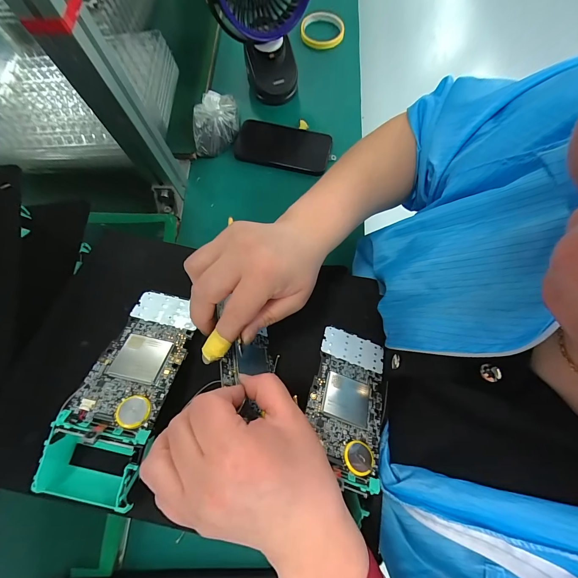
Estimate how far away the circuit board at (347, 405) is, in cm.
26.9
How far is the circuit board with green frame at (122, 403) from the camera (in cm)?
25.1
